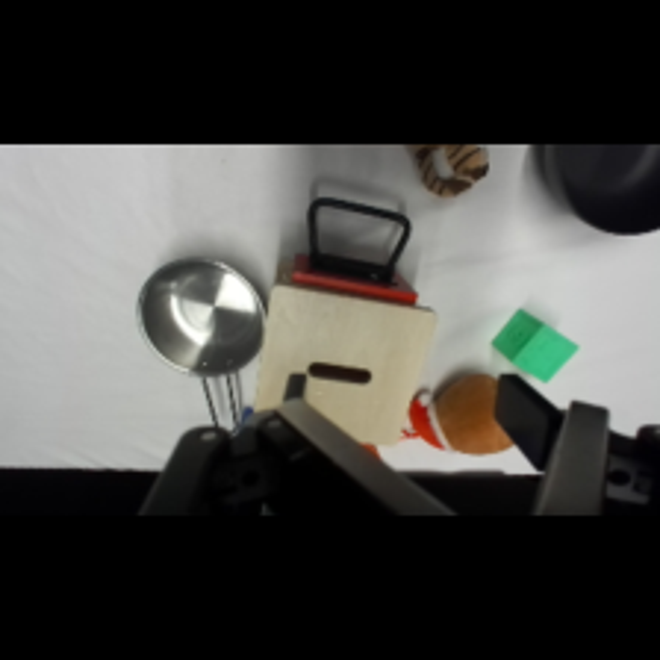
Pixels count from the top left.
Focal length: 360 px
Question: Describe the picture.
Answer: A robot gripper is over a white surface holding a shiny metal pan, a pale wooden box with a slot, a black handle, a green block, a dark round pan or bowl, and a few soft-looking brown items.

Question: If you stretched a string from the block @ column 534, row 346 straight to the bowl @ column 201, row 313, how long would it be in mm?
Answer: 390 millimetres.

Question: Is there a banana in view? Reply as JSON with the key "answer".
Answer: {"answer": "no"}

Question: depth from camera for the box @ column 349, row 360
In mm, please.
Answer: 338 millimetres.

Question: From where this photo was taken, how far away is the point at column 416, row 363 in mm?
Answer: 344 millimetres.

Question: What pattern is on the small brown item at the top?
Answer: It has dark stripes on a brown background.

